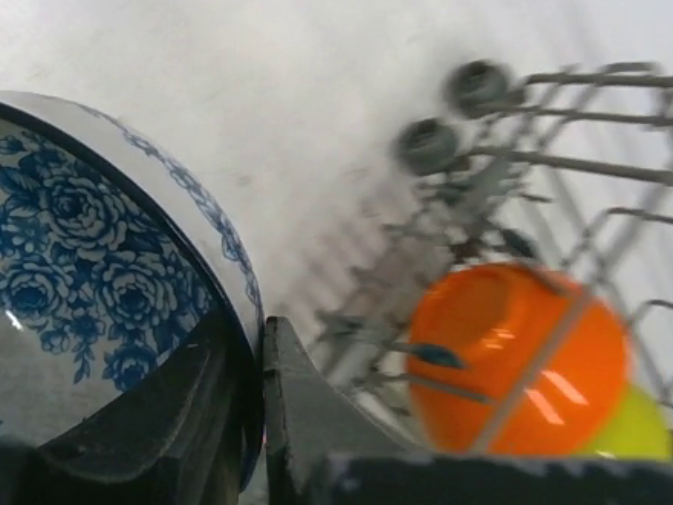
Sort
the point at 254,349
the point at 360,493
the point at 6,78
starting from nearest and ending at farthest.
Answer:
the point at 360,493 → the point at 254,349 → the point at 6,78

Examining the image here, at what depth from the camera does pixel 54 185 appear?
0.504ft

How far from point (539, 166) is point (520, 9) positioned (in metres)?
0.104

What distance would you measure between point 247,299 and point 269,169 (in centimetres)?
22.3

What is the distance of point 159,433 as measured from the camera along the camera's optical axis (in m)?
0.079

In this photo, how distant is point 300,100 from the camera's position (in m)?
0.343

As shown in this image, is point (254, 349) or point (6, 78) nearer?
point (254, 349)

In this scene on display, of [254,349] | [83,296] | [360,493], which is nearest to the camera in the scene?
[360,493]

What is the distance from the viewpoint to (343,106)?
35.9cm

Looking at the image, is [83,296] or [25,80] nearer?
[83,296]

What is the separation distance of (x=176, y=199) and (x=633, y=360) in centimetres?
57.8

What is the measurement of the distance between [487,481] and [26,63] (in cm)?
27.9

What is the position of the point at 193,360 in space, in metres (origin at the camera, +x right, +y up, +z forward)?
(-0.024, -0.018, 0.108)

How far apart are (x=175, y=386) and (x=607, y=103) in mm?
469

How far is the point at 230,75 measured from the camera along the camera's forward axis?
0.316 meters

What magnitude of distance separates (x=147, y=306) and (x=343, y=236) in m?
0.226

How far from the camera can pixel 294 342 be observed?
124mm

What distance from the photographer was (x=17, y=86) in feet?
0.856

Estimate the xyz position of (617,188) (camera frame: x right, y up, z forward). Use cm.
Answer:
(21.3, 4.9, 52.8)

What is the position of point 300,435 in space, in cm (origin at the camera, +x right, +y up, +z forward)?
(-0.5, -2.2, 8.0)

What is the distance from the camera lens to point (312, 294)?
37.8cm

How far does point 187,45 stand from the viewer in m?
0.300

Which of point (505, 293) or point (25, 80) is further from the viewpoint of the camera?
point (505, 293)
